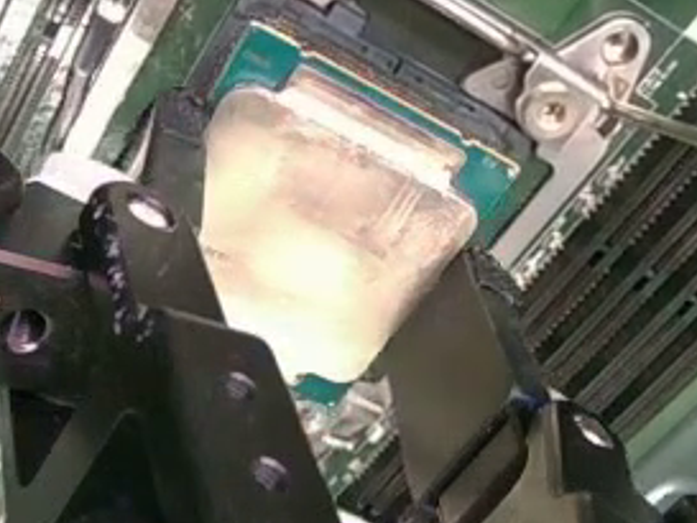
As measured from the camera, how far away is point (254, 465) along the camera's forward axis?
7.9cm

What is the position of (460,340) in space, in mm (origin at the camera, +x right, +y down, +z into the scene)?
(15, 11, 142)

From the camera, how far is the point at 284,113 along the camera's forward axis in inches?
5.44

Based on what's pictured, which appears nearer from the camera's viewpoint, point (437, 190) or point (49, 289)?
point (49, 289)

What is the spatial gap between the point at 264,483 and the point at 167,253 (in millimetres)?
35

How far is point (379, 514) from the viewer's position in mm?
205

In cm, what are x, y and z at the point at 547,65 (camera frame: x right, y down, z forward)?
(2.9, -2.9, 15.3)

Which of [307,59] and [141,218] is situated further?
[307,59]

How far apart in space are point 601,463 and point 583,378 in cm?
7.5

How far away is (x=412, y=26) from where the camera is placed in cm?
15.2

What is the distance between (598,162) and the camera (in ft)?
0.548

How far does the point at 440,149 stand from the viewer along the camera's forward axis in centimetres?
14.8

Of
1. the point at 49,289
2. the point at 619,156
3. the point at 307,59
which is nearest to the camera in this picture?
the point at 49,289

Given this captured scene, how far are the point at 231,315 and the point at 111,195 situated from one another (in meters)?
0.045

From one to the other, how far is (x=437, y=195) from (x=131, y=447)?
0.073 meters

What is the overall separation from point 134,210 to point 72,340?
0.64 inches

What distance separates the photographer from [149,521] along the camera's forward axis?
0.249 ft

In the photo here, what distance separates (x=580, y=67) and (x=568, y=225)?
0.029 m

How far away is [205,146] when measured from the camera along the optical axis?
134mm

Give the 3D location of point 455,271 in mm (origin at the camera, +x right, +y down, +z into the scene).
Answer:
(15, 2, 151)

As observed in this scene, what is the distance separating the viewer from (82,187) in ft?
0.394

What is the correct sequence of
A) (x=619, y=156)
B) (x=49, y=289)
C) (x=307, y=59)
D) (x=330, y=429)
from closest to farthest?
(x=49, y=289)
(x=307, y=59)
(x=619, y=156)
(x=330, y=429)

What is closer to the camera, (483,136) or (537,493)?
(537,493)
